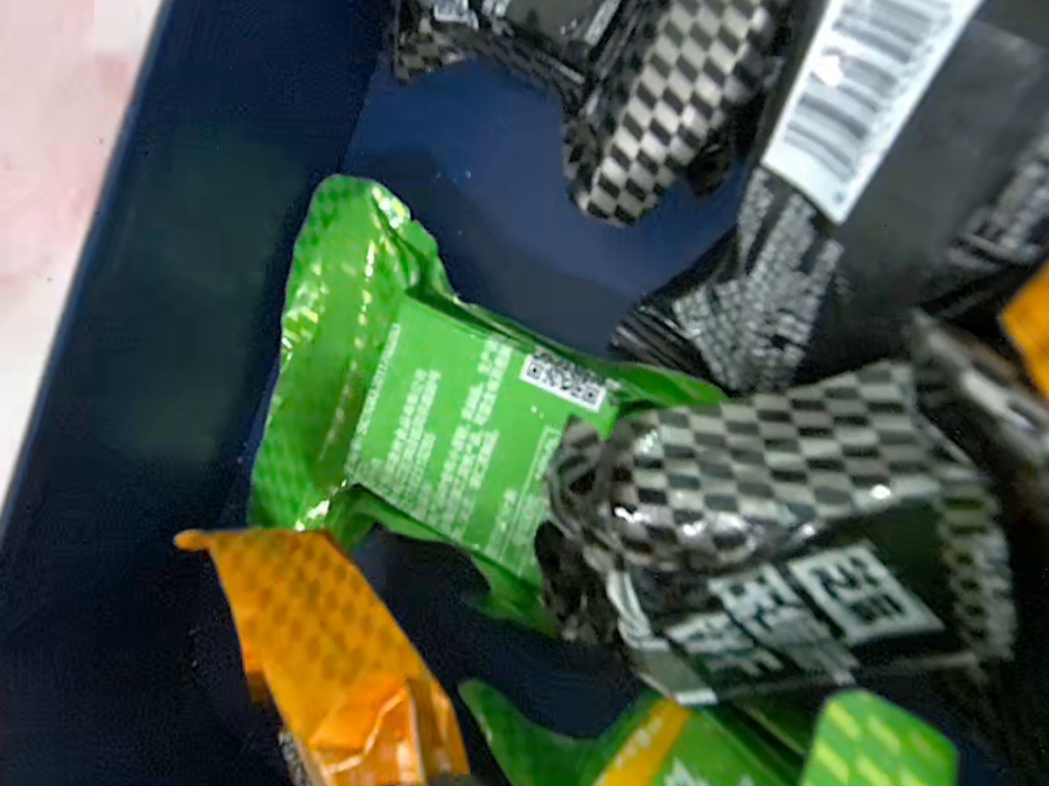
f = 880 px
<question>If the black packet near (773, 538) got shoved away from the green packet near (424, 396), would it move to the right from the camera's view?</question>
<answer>Yes</answer>
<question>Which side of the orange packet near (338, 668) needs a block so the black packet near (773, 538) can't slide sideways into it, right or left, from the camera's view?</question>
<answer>Right</answer>
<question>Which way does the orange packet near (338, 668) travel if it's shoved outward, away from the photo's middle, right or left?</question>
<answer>Left</answer>
